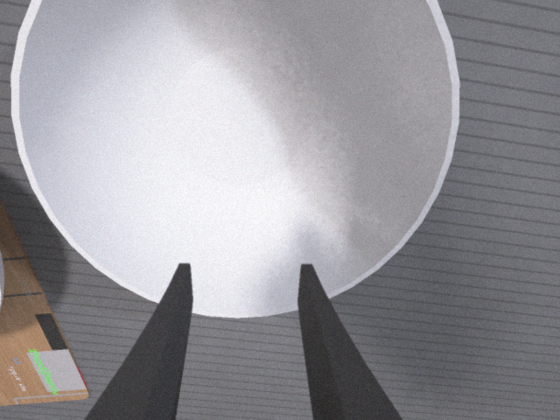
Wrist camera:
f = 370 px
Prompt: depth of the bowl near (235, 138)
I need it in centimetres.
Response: 21.4 cm

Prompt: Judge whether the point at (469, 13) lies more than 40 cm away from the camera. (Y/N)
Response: N

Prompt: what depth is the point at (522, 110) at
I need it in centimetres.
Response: 22.6 cm

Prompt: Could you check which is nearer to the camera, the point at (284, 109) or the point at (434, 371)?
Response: The point at (284, 109)

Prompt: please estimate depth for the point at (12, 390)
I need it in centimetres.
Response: 30.1 cm

